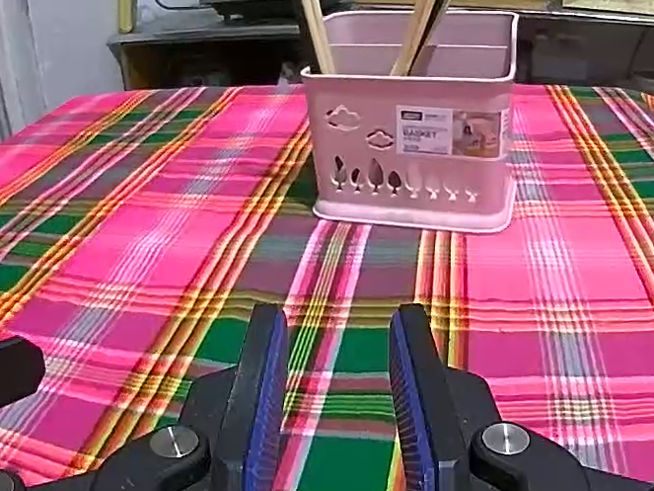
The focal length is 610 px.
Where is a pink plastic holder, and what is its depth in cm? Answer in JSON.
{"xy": [405, 148], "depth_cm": 41.1}
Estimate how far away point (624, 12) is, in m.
1.179
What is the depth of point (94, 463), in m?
0.238
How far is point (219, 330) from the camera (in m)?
0.328
